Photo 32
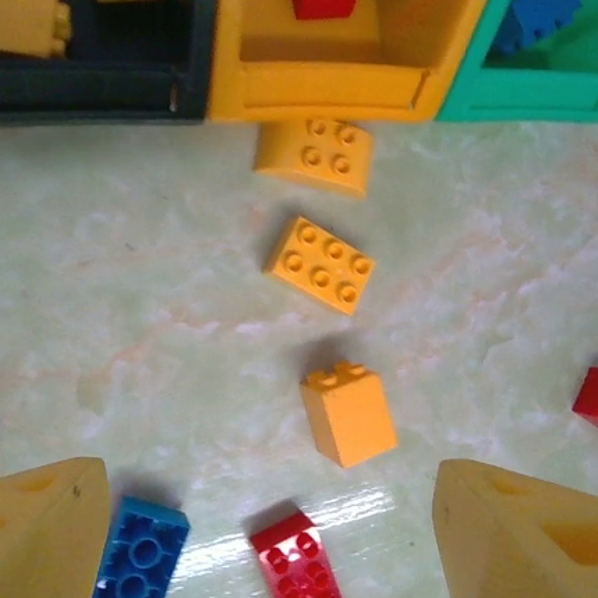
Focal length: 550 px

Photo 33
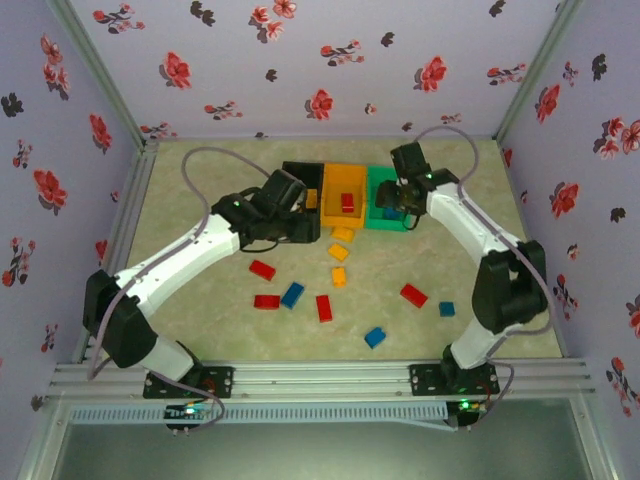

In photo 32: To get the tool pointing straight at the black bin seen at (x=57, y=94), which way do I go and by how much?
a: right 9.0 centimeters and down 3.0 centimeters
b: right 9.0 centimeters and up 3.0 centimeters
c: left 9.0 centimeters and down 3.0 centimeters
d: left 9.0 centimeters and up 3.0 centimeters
d: left 9.0 centimeters and up 3.0 centimeters

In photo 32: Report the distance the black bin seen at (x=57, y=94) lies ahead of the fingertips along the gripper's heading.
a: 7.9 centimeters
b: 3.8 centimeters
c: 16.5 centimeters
c: 16.5 centimeters

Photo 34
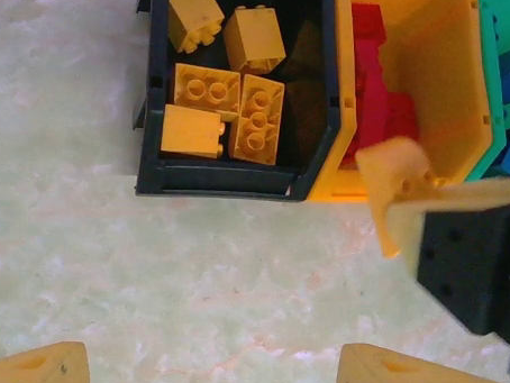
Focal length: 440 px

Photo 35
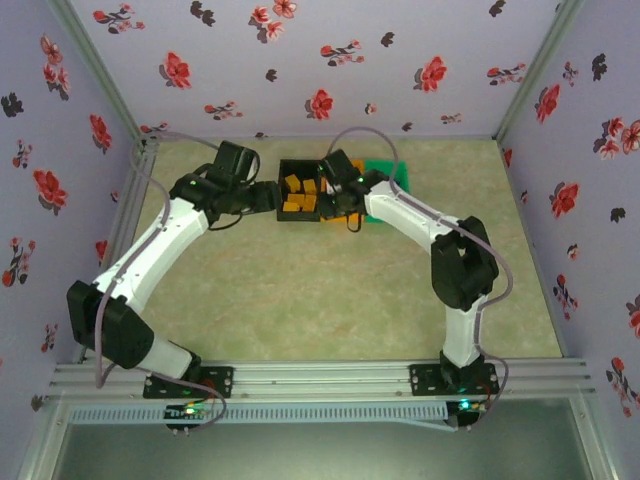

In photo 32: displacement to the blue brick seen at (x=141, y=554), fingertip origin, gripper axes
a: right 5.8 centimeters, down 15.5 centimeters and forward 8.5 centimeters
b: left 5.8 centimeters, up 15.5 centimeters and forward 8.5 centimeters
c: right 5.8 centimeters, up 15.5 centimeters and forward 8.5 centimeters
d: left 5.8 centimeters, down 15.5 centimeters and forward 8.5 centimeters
d: left 5.8 centimeters, down 15.5 centimeters and forward 8.5 centimeters

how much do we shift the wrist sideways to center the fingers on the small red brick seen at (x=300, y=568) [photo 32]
Right 1.5 centimeters.

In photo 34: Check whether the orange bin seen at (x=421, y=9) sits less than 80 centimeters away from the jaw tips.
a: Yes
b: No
a: Yes

